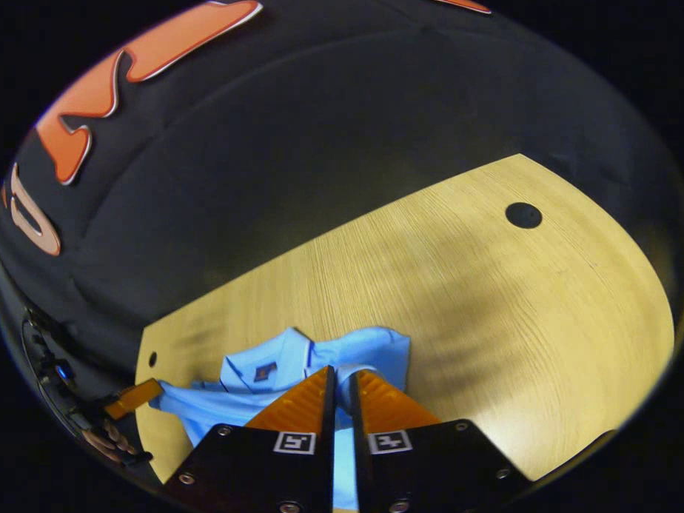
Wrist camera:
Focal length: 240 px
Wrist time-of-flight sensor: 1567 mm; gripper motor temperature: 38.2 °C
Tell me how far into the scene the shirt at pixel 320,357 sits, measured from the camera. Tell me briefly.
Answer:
About 24.7cm.
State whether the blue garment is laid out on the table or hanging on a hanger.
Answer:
laid out on the table
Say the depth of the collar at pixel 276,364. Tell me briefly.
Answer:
25.9cm, roughly.
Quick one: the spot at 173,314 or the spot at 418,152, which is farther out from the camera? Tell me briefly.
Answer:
The spot at 173,314 is the farther one.
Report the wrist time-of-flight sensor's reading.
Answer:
The wrist time-of-flight sensor reads 1567 mm.
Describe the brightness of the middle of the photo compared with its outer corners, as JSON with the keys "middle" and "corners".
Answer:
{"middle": "brighter", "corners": "dark"}
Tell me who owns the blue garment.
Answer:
The photo doesn't show who owns the blue garment, so I can't tell.
